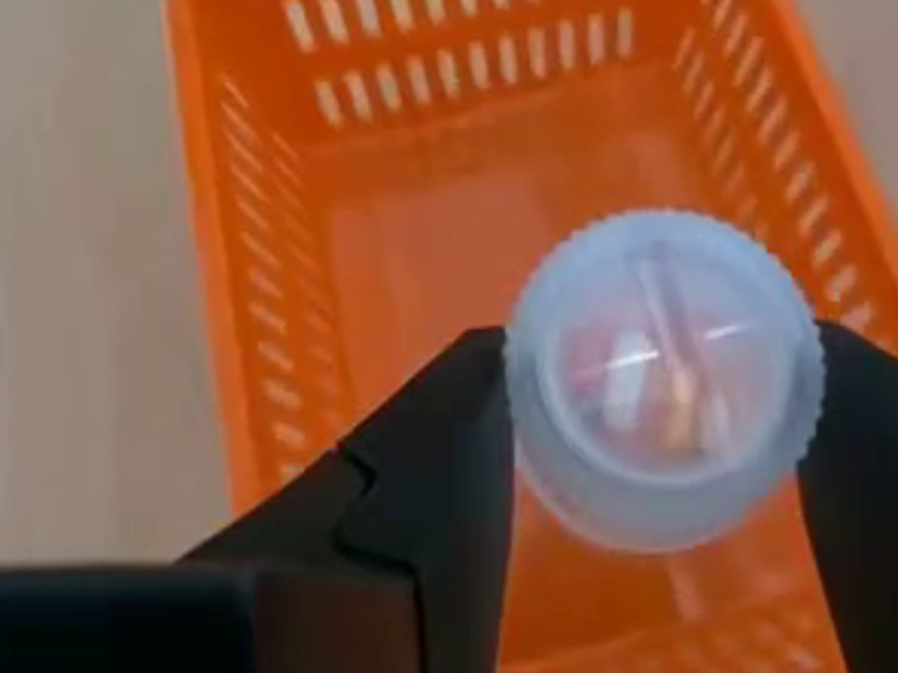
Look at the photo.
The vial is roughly 3.0 centimetres across.
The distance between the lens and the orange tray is 23.2 centimetres.
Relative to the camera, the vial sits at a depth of 8.8 centimetres.
